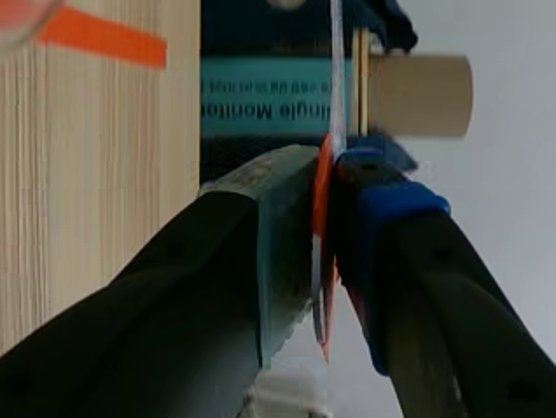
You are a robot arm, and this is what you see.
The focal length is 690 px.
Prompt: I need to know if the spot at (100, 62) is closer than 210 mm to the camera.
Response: no

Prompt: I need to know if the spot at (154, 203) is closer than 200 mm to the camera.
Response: no

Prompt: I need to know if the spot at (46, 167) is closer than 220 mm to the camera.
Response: no

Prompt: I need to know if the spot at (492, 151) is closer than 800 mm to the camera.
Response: no

